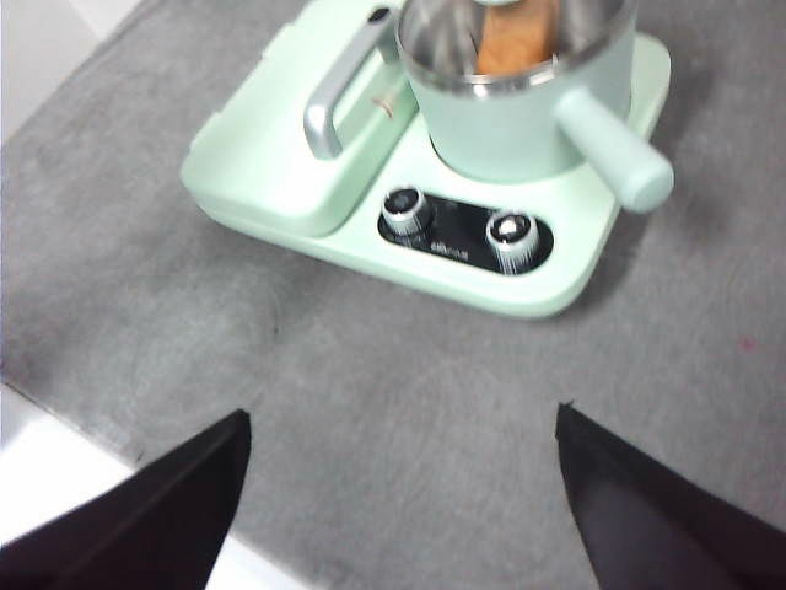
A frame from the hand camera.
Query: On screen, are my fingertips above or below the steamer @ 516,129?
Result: Below.
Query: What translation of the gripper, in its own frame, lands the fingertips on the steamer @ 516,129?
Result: 7 centimeters right; 4 centimeters up; 27 centimeters forward.
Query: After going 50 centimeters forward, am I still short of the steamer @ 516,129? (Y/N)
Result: N.
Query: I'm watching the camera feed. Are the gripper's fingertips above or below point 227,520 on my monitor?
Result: Above.
